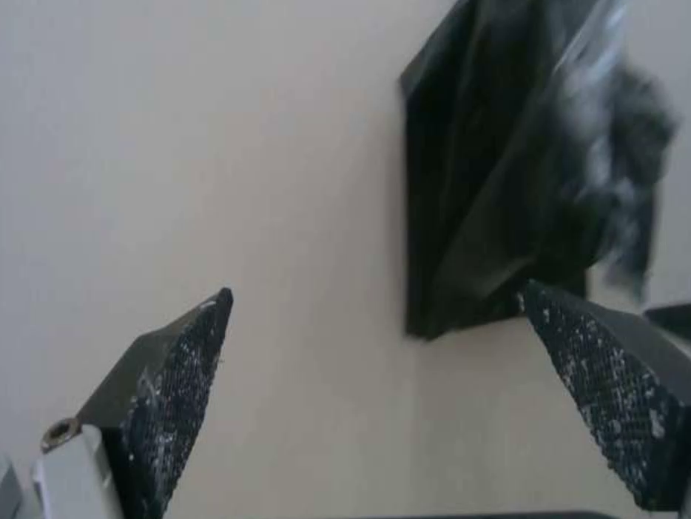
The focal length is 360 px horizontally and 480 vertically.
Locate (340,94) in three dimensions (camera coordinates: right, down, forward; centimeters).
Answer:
(-0.4, -11.9, 35.0)

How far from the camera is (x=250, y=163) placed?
359mm

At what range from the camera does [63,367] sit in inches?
15.52

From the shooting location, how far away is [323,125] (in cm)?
35.7

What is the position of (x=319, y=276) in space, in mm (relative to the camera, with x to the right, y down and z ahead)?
(-29, 14, 402)

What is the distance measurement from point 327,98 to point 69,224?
271mm

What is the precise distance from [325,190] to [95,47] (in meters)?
0.23

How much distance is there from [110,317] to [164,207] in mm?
114

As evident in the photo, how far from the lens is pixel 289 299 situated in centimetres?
40.6

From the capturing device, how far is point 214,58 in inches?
12.99

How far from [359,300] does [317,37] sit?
0.21 metres

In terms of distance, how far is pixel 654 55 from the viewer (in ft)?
1.20

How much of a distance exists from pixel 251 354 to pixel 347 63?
261 mm

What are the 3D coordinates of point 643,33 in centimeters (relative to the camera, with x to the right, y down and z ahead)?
(29.9, -17.0, 35.8)

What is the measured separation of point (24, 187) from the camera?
1.121ft

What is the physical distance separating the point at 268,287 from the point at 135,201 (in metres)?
0.15

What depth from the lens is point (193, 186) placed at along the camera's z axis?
359 mm

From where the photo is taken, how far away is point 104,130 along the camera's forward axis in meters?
0.34
